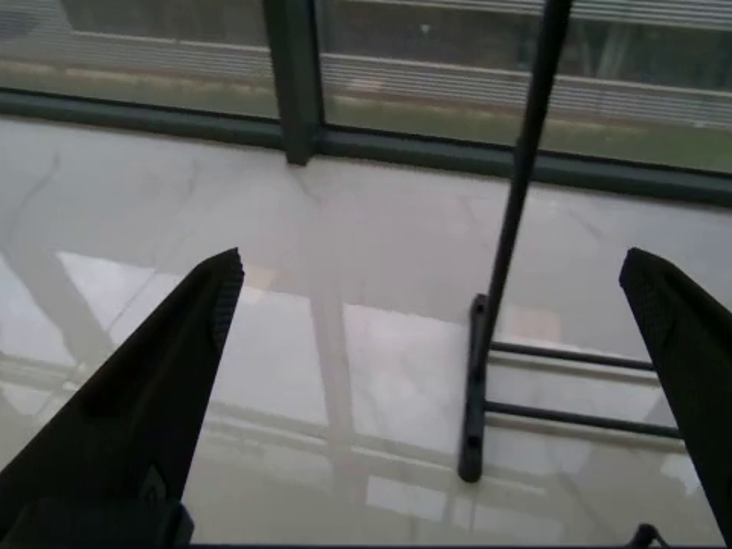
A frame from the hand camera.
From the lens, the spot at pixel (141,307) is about 118 cm away.
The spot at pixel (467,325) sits 110 cm from the camera.
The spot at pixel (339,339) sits 108 cm from the camera.
